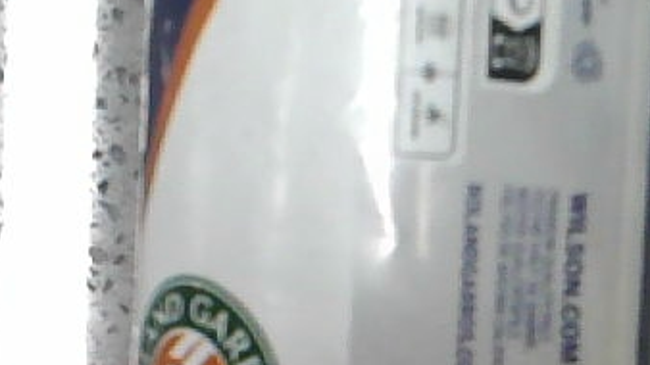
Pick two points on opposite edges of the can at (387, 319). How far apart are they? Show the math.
Actual size ≈ 6.3 cm
Edges: (135, 307), (649, 333)
Size in pixels = √((649 − 135)² + (333 − 307)²) = 515 px
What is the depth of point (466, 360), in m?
0.103
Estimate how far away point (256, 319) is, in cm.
10.4
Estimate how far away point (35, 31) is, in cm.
16.6
